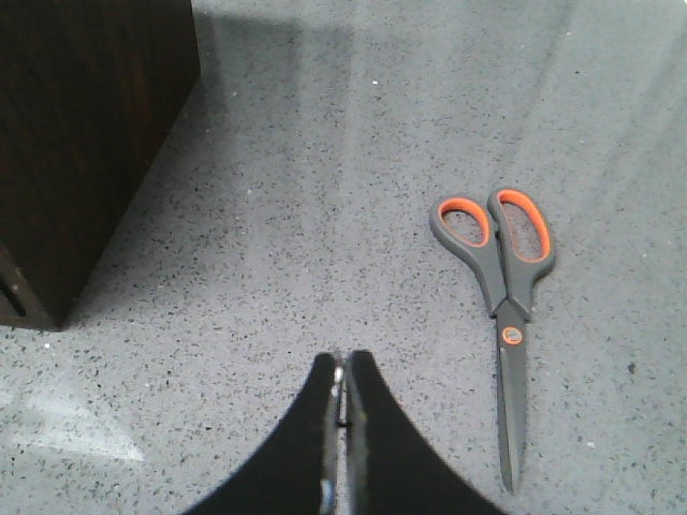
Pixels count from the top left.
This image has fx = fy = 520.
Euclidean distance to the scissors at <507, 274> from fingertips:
222 mm
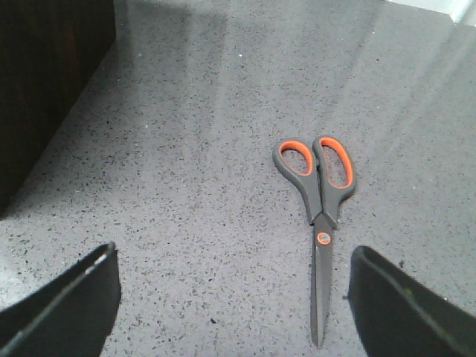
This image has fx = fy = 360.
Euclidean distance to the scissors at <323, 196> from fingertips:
215 mm
